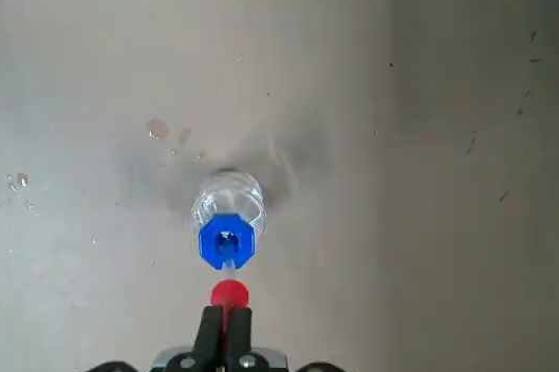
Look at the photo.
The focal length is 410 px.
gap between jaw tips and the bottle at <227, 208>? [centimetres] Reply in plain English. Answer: The Euclidean distance from the gripper fingertips to the bottle at <227, 208> is 12.3 cm.
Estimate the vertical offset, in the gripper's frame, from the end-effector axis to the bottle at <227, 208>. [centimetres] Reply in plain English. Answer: The gripper's vertical error to the bottle at <227, 208>, expressed in its own frame, is 2.4 cm up.
